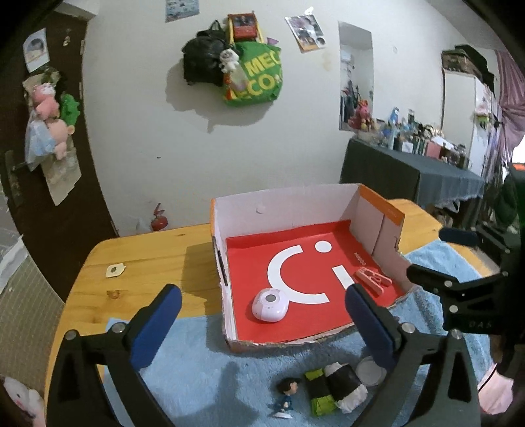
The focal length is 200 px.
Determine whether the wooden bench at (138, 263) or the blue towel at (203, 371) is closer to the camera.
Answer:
the blue towel
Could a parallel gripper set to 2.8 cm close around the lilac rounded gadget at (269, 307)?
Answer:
no
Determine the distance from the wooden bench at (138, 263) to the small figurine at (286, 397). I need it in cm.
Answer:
36.1 cm
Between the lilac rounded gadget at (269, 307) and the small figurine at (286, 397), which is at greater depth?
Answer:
the lilac rounded gadget
